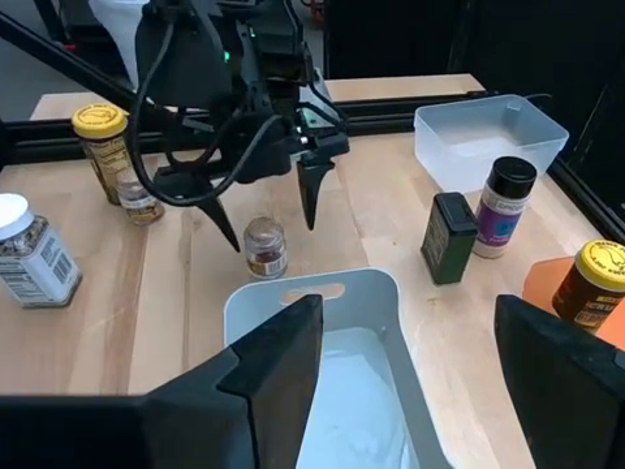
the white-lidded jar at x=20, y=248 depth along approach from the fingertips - 22 centimetres
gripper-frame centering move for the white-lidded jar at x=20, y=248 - 30 centimetres to the left, then 7 centimetres down
